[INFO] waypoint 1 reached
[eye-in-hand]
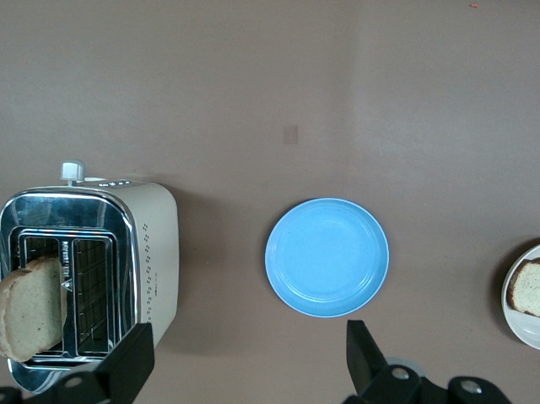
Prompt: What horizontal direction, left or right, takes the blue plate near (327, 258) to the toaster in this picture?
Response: left

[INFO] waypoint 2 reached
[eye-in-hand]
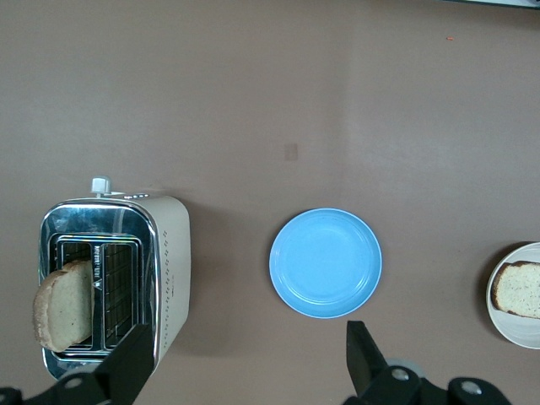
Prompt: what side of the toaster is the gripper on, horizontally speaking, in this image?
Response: right

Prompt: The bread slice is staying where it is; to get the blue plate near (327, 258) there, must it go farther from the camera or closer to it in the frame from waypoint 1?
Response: closer

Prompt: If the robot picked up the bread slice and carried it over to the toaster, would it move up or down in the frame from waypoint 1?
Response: up

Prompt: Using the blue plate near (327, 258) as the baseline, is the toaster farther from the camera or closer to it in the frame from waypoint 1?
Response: closer

